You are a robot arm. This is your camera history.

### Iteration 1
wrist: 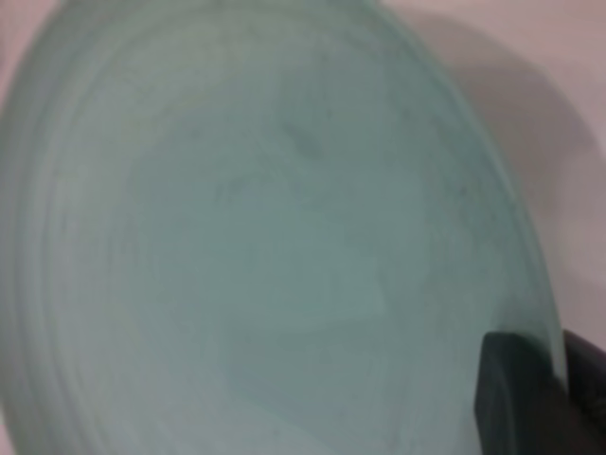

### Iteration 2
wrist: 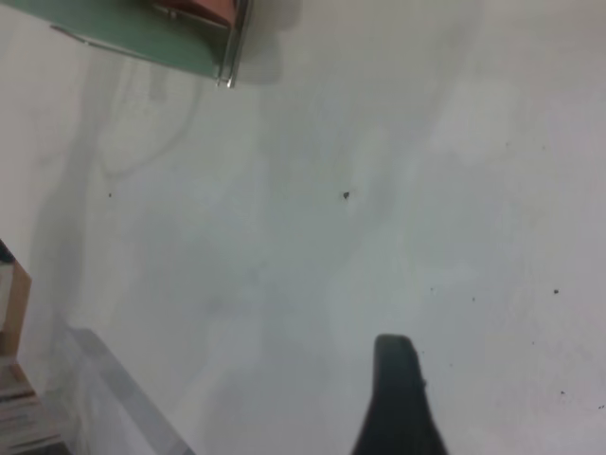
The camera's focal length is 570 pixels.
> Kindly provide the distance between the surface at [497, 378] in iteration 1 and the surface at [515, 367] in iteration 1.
0.5cm
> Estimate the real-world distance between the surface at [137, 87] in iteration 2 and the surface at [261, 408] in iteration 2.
29.8cm
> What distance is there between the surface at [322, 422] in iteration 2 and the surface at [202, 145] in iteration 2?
22.3cm
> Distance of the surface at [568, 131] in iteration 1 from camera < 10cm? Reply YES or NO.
NO
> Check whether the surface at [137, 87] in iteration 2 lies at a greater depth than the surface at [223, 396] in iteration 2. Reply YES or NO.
YES
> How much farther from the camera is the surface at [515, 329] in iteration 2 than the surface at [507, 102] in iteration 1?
9.1cm
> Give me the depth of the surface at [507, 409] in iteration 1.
9.5cm
